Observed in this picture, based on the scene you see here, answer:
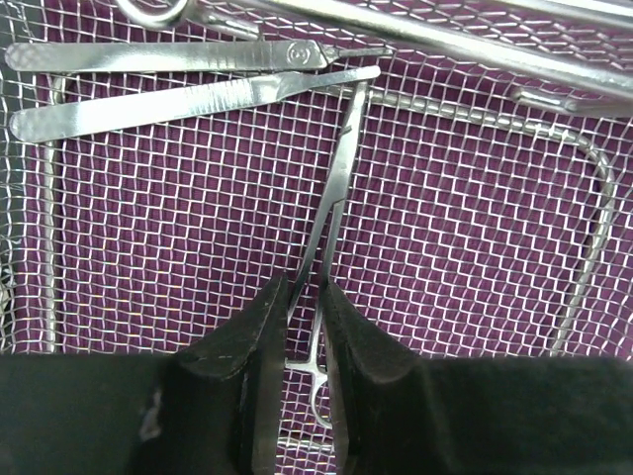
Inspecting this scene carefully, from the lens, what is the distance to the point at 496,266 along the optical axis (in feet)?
0.501

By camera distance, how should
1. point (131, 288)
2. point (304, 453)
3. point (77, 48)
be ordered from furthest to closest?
point (304, 453), point (131, 288), point (77, 48)

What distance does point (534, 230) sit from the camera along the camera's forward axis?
0.149 meters

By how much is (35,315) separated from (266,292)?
10.4cm

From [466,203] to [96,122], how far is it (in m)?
0.137

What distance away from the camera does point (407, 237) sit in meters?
0.149

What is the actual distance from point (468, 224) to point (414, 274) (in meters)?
0.028

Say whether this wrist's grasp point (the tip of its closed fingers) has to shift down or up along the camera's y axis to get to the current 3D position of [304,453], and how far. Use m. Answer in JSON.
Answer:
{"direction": "down", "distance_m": 0.080}

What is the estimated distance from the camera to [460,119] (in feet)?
0.450

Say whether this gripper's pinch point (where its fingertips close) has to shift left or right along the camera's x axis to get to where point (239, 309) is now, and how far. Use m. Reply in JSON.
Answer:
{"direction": "left", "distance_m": 0.026}

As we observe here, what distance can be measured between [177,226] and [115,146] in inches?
1.39

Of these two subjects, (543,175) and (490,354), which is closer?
(543,175)

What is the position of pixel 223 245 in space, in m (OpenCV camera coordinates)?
(-0.033, 0.002, 0.149)

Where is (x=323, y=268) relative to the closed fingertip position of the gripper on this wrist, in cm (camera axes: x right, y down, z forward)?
(0.8, -0.8, 0.2)

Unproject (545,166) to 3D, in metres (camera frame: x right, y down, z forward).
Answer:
(0.087, -0.027, 0.142)

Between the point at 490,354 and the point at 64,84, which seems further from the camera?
the point at 490,354

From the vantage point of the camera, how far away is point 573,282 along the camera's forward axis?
6.09 inches

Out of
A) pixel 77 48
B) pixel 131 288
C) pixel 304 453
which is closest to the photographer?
pixel 77 48

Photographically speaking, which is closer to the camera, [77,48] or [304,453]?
[77,48]

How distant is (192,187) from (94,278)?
0.186 feet

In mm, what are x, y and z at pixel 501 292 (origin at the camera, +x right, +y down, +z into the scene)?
(78, 21, 156)

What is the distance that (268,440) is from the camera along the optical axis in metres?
0.076

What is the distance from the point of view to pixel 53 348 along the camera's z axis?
16.1 cm

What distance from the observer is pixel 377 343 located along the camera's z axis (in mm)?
86

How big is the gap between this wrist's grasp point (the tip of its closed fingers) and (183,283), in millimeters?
48

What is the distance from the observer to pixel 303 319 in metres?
0.158

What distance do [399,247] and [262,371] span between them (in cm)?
9.5
